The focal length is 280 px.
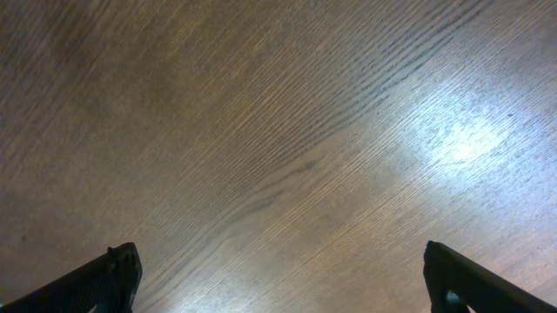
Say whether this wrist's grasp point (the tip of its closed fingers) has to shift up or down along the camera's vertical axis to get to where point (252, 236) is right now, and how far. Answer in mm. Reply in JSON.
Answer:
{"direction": "down", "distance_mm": 40}

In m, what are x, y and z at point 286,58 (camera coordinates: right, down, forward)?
(0.008, -0.069, 0.201)

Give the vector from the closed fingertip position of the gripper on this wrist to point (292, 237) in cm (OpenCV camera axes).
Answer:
(1.6, 4.2, 16.7)

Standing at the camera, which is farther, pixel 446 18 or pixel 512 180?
pixel 512 180

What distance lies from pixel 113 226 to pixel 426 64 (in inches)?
11.51

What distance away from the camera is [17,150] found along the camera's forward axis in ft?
0.74

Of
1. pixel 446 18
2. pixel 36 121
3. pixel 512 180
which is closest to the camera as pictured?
pixel 446 18

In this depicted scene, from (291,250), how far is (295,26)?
0.19 meters

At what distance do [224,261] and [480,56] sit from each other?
27.2 cm

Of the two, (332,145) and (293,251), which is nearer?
(332,145)

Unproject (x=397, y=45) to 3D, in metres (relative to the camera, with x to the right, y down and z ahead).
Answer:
(0.086, -0.078, 0.199)

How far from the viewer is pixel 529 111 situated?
21.9cm

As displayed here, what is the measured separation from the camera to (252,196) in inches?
9.63

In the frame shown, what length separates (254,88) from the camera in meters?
0.21

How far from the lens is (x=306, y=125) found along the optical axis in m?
0.22

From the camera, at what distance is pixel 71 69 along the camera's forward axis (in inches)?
7.92

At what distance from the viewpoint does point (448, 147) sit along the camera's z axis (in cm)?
23.0

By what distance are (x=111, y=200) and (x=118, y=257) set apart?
183mm

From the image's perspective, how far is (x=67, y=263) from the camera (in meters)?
0.27

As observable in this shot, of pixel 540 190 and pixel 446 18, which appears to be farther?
pixel 540 190

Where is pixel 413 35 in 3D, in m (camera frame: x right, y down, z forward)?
(0.096, -0.084, 0.196)

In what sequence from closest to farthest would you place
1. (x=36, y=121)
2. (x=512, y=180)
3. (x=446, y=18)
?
(x=446, y=18) → (x=36, y=121) → (x=512, y=180)

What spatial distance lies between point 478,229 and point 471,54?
162 mm

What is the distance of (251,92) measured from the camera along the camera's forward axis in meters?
0.21

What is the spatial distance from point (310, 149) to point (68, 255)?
0.25m

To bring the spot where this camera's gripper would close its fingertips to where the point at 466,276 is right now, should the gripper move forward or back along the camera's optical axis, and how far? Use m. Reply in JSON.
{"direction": "back", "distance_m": 0.023}

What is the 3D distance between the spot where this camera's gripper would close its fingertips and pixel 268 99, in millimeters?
140
